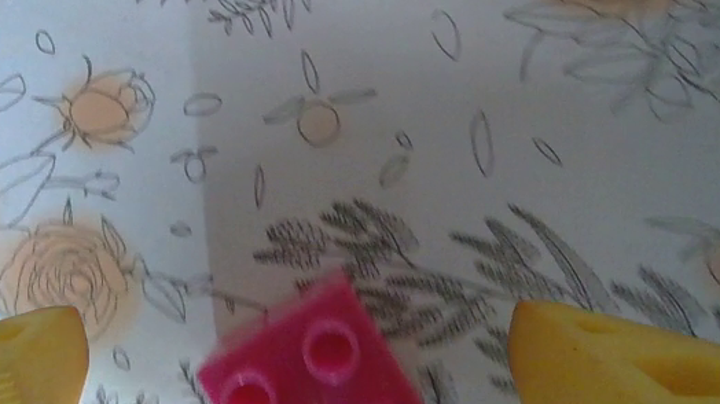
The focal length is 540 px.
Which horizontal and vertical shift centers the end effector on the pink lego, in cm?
Right: 0.2 centimetres; down: 0.6 centimetres.
